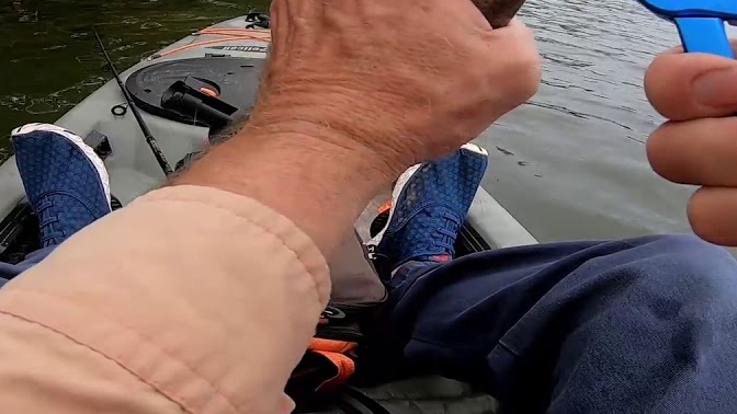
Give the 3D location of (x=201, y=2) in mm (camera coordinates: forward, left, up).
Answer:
(13420, 3146, 3849)

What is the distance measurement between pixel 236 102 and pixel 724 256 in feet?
9.62

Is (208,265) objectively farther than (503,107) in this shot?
No

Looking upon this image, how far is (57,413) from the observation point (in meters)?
0.71

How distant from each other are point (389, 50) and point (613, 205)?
4.50 metres

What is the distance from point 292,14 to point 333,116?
0.85ft

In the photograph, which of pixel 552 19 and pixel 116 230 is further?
pixel 552 19

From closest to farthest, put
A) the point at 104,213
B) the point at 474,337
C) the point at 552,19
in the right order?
the point at 474,337
the point at 104,213
the point at 552,19

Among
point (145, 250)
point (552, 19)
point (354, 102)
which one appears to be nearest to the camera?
point (145, 250)

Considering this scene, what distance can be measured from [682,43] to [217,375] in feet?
2.48

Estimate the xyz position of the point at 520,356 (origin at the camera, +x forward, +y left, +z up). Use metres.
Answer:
(1.82, -0.37, -0.36)

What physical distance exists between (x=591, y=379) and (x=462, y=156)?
188 cm

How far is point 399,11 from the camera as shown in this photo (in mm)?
1187

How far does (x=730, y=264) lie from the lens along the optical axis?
5.80 feet

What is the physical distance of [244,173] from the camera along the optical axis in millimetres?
1025

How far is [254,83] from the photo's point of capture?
4.26 m

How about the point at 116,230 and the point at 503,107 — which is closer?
the point at 116,230

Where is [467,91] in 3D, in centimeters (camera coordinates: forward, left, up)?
(122, -17, 19)

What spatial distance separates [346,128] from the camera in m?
1.16

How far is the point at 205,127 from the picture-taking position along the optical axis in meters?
3.81

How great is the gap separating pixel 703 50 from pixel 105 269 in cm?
80

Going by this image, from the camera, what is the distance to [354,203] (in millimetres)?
1118

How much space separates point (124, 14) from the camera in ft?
37.5
